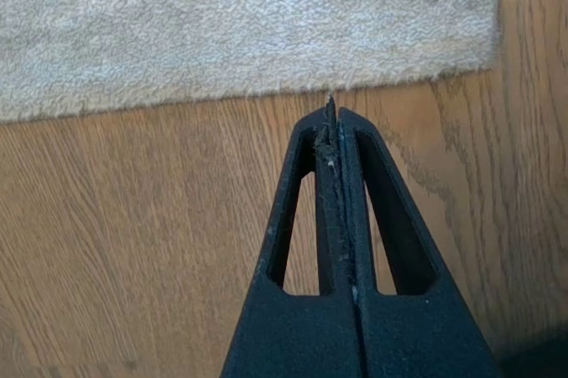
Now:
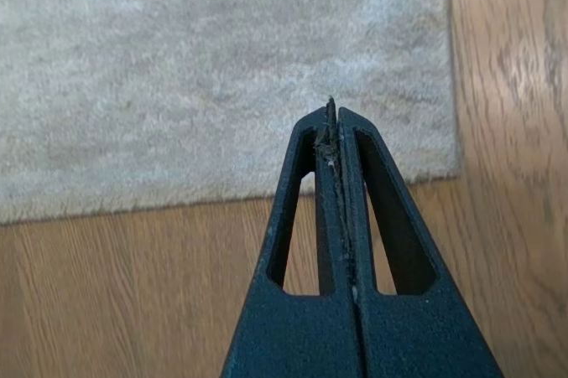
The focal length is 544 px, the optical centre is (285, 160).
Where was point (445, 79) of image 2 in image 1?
out of view
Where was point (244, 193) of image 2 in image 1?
[219, 92]
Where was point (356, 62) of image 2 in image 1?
out of view
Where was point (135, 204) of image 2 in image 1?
[83, 107]
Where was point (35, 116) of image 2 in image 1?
out of view
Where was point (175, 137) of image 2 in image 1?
[124, 21]
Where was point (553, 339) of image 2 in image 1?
out of view
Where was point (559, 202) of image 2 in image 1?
out of view
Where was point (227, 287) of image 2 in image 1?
[206, 198]
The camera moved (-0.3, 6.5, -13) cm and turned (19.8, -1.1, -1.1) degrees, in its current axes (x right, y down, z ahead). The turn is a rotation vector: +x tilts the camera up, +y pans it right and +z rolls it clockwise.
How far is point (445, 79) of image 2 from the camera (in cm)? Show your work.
Match in image 1: out of view, so can't triangulate
Depth: about 55.4 cm
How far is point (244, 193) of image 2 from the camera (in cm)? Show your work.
Match in image 1: (219, 92)
Lens distortion: small
With the camera's turn undone = (219, 92) rotated by (-19.8, 1.1, 1.1) degrees = (228, 281)
Shift in y = 281 - 193 = 88 px
Pixels from centre = 281 - 160 = 121 px
Depth = (focal length * move down - pixels from centre * move ahead) / shift = (544 * 6.5 - 121 * (-13)) / 88 = (3536 - (-1573)) / 88 = 5109 / 88 = 58.1 cm
